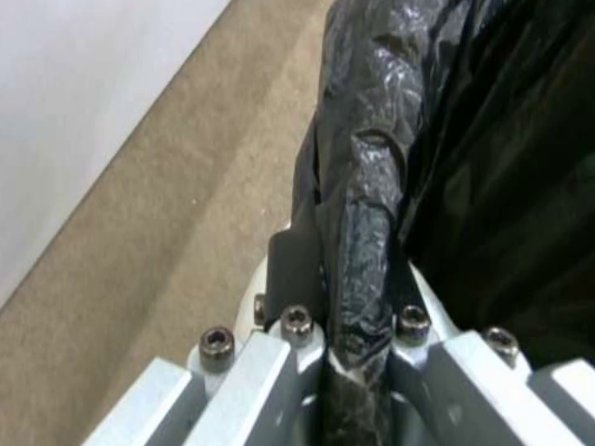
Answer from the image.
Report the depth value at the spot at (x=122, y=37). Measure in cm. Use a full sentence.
The spot at (x=122, y=37) sits 47.4 centimetres from the camera.
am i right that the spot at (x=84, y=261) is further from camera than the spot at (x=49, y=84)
Yes.
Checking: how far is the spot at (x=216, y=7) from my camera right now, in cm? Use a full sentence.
The spot at (x=216, y=7) appears at a camera distance of 70.7 centimetres.
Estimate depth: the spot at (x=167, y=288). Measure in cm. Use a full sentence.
The spot at (x=167, y=288) appears at a camera distance of 52.9 centimetres.
